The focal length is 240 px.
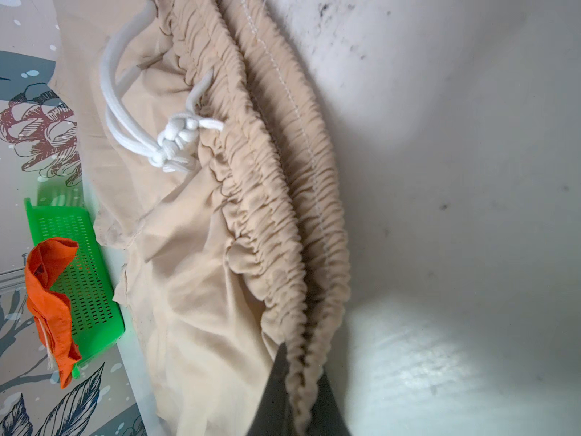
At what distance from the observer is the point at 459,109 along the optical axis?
6.9cm

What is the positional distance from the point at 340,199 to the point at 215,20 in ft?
0.33

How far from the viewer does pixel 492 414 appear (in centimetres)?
8.0

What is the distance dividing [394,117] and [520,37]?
34mm

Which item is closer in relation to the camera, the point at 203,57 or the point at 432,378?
the point at 432,378

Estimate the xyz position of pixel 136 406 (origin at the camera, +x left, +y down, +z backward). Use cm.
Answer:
(44.3, 51.1, -73.0)

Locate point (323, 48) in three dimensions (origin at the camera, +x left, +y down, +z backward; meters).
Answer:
(-0.013, -0.062, -0.094)

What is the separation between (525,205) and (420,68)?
47mm

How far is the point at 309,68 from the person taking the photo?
101 mm

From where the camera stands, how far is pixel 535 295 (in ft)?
0.22

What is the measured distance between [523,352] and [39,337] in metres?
1.04

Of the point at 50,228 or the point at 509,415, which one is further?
the point at 50,228

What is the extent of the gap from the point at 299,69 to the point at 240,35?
3.7cm

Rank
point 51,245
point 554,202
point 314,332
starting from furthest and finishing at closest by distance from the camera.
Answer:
1. point 51,245
2. point 314,332
3. point 554,202

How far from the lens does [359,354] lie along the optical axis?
11.4 cm

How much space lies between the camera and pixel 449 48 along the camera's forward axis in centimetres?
6.8

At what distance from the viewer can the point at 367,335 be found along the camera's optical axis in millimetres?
109

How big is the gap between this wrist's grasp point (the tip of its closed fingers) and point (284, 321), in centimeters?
1.3

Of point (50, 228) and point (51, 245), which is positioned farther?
point (50, 228)

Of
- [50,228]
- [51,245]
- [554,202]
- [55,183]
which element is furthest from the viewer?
[55,183]

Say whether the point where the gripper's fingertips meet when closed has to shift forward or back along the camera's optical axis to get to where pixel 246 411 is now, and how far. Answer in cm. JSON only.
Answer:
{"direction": "forward", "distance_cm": 7.3}

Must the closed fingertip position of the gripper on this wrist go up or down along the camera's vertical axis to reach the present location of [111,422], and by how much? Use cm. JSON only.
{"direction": "down", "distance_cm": 47.3}

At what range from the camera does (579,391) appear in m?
0.06

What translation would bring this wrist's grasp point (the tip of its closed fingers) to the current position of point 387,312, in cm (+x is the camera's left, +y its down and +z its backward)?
(-3.8, -1.3, -0.4)

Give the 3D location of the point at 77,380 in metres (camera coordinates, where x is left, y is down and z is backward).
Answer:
(0.590, 0.421, -0.705)

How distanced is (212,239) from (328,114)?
90mm

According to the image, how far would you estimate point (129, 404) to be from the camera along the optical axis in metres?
0.72
